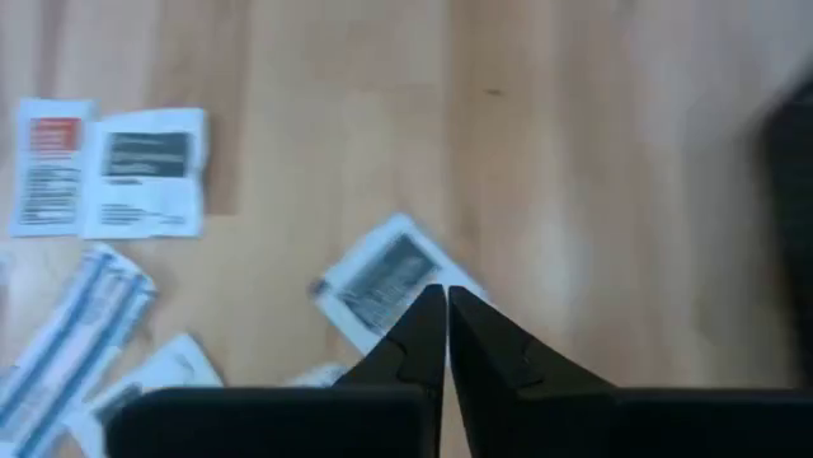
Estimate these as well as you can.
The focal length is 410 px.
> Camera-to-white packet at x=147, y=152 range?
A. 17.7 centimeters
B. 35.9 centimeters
A
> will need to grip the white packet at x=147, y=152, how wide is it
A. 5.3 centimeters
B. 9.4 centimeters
A
